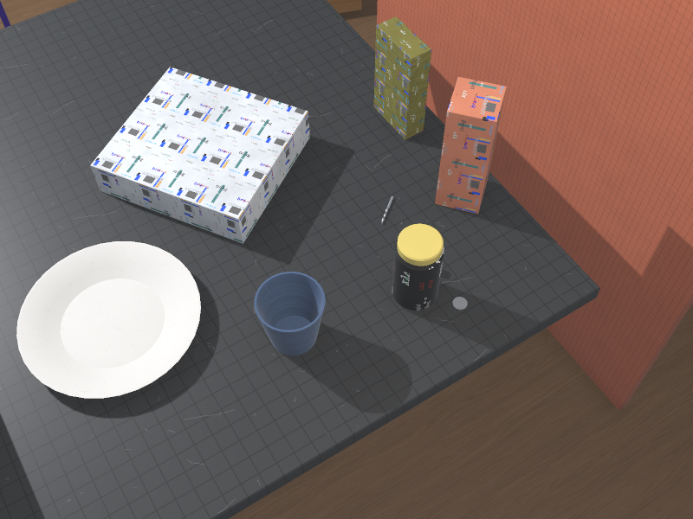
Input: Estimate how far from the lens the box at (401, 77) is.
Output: Estimated at 1.26 m.
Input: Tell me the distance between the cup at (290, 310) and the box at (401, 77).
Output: It's about 0.40 m.
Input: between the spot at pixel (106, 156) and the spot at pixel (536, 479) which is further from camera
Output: The more distant is the spot at pixel (536, 479).
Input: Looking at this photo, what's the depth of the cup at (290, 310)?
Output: 1.15 m from the camera.
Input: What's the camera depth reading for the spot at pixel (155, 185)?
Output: It's 1.22 m away.
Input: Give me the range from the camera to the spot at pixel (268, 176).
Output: Looks like 1.24 m.
